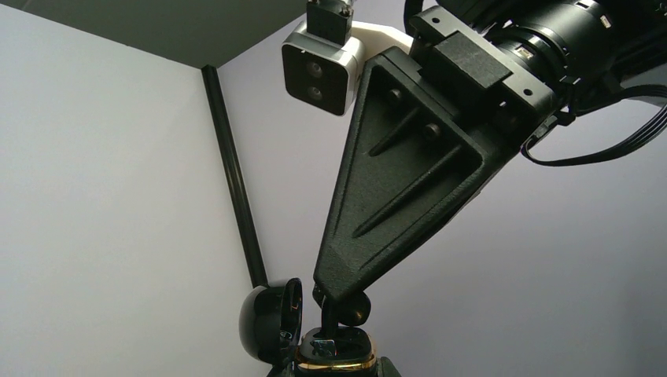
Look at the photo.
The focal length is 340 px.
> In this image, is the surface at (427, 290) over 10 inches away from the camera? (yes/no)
Yes.
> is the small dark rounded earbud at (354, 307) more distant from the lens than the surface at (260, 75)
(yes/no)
No.
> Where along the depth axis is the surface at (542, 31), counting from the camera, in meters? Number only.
0.158
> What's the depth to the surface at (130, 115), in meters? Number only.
0.692
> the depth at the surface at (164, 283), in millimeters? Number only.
658
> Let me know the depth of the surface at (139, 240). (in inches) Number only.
25.2
